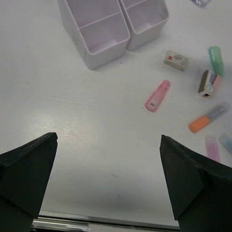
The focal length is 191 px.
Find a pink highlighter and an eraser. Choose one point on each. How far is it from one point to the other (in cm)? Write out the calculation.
Pink highlighter: at (158, 95), depth: about 43.0 cm
Eraser: at (176, 60), depth: about 44.9 cm
Offset across the image: about 10.0 cm
Depth offset = 44.9 - 43.0 = 1.9 cm
Total distance = sqrt(offset across the image^2 + depth offset^2) = sqrt(10.0^2 + 1.9^2) = 10.2 cm
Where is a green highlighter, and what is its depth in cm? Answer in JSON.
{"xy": [216, 60], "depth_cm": 47.3}
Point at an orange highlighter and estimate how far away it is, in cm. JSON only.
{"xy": [208, 117], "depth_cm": 43.6}
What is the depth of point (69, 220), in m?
0.365
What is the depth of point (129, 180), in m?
0.395
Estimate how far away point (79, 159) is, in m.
0.388
